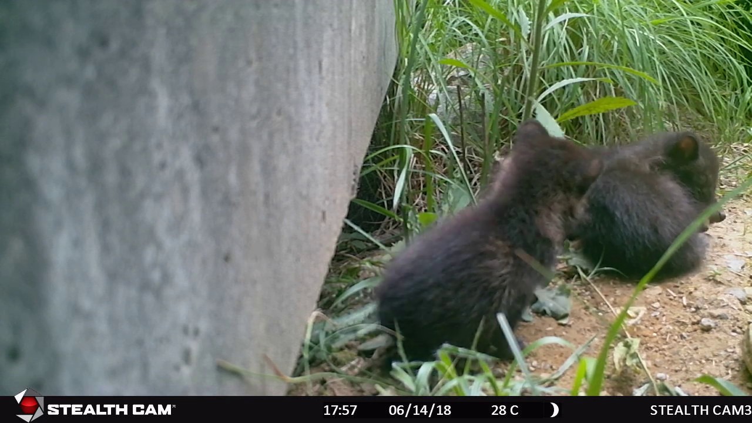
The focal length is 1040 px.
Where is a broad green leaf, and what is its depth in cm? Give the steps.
Location: (606, 64)
Edges: (543, 66), (657, 80)
Size in the image = √((657 − 543)² + (80 − 66)²) = 115 px
Physical size ≈ 19.5 cm
Depth = focal length × physical size / size in the image = 1040 × 19.5 / 115 = 176.3 cm
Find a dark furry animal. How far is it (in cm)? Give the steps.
Location: (488, 251)
Edges: (405, 351), (580, 147)
Size in the image = √((580 − 405)² + (351 − 147)²) = 269 px
Physical size ≈ 38.9 cm
Depth = focal length × physical size / size in the image = 1040 × 38.9 / 269 = 150.4 cm
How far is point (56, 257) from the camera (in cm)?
88.5
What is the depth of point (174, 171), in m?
0.97
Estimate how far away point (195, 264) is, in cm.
99.6
